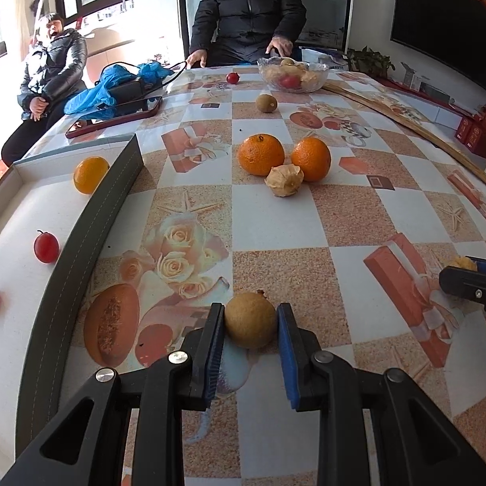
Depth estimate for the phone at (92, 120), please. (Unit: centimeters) 29.1 centimeters.
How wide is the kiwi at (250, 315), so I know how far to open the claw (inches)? 0.9 inches.
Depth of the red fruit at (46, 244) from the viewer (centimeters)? 13.3 centimeters.
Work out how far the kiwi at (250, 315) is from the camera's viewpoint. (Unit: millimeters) 105 millimeters.
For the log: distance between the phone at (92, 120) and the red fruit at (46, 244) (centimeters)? 27.6 centimeters.
